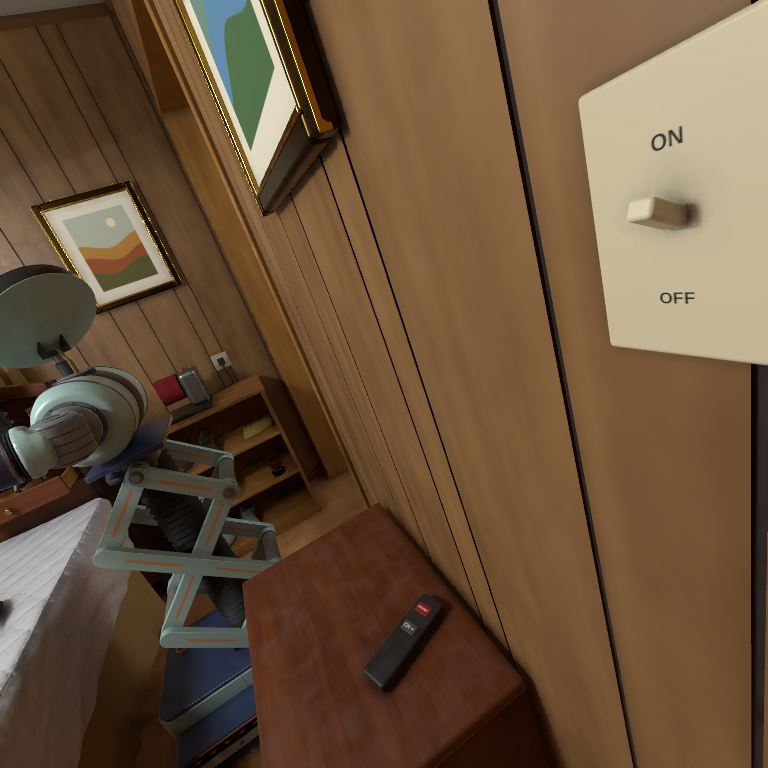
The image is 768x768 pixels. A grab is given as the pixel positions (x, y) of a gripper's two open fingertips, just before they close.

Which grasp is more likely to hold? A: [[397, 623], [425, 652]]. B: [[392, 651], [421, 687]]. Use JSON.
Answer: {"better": "A", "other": "finger_hits_object"}

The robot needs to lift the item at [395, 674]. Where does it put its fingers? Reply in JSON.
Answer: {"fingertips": [[387, 632], [423, 658]]}

